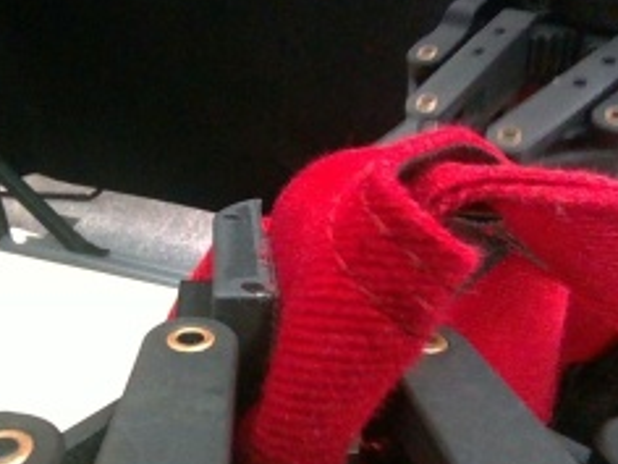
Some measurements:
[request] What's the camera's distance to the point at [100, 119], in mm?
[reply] 1341 mm.
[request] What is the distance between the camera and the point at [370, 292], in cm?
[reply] 6.8 cm.
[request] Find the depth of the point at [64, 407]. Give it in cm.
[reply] 40.0 cm.
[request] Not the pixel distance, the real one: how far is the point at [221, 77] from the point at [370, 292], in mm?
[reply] 1201 mm.
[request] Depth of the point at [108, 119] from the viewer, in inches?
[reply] 52.6 in.
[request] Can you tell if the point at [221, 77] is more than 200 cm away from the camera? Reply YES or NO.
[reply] NO.
